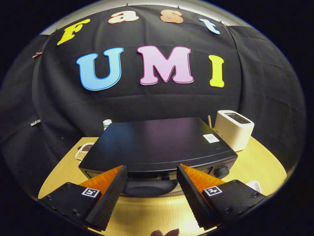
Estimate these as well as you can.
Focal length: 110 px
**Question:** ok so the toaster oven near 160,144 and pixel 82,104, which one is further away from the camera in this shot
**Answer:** pixel 82,104

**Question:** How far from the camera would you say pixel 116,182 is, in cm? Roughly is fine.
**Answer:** 9cm

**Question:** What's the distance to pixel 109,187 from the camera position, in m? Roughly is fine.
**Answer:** 0.07m

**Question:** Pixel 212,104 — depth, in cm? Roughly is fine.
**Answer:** 74cm

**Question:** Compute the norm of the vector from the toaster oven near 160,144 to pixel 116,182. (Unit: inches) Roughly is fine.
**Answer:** 5in

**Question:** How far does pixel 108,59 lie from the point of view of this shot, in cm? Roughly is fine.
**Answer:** 53cm

